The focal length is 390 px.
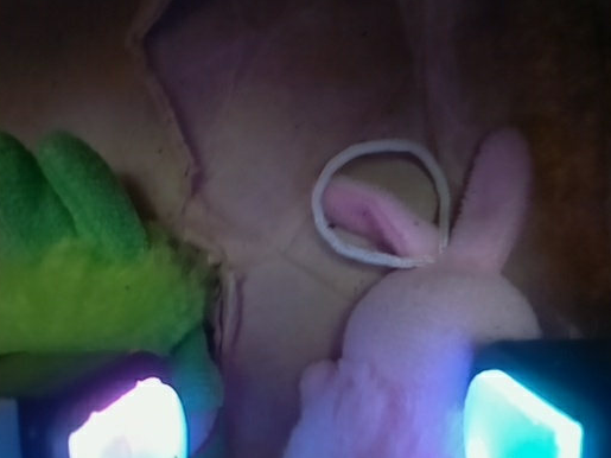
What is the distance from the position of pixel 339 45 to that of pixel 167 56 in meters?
0.043

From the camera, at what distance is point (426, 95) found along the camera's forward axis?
0.099 metres

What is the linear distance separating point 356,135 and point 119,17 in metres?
0.067

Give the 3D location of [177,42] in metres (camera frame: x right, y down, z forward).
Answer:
(-0.032, -0.047, 0.098)

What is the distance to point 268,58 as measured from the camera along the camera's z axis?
0.328ft

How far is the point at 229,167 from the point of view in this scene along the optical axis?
97 mm

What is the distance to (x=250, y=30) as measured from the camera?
3.93 inches

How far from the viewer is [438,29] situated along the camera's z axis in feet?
0.322

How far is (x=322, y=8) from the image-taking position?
10.0 cm

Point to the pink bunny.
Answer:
(428, 366)

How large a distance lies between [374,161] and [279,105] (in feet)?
0.092

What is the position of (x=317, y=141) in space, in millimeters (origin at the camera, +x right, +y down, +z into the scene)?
(3, -22, 99)

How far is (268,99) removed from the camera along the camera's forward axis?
0.327 ft

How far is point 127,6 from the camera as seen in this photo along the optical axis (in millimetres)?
97

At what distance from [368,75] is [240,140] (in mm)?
37
